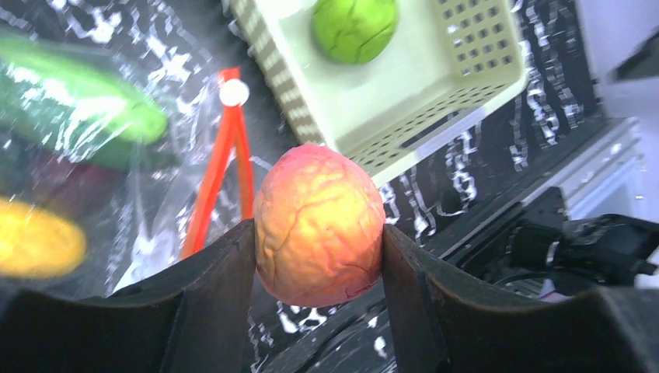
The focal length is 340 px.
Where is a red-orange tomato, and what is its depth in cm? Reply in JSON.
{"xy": [319, 225], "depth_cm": 12.0}
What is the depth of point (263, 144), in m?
0.300
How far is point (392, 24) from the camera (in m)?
0.262
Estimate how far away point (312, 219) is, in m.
0.120
